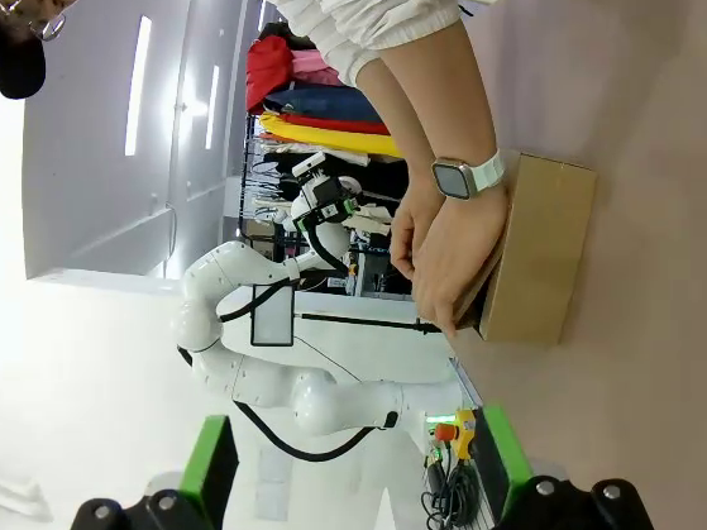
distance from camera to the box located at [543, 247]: 0.40 metres.
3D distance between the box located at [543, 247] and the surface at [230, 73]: 6.27 metres.
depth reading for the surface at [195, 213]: 5.20 metres.
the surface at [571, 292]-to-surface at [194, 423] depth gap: 1.58 metres.
